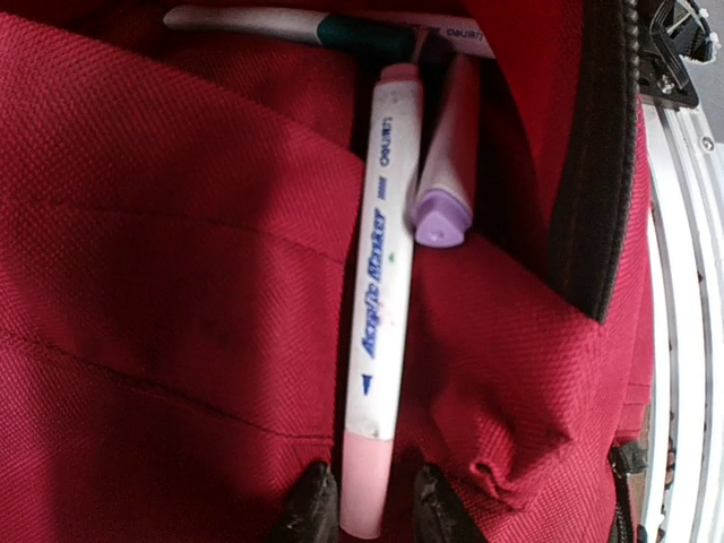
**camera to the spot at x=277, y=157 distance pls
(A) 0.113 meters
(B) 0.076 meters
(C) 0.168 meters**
(B)

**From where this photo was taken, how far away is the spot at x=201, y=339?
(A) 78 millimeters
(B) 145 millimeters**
(A)

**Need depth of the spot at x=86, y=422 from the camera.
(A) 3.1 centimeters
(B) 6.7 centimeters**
(B)

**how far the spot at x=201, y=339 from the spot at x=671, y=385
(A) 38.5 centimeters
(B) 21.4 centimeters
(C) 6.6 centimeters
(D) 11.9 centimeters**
(B)

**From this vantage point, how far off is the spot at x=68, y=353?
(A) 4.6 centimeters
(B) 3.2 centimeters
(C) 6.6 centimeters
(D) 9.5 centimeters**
(C)

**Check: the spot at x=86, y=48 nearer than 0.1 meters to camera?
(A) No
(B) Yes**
(B)

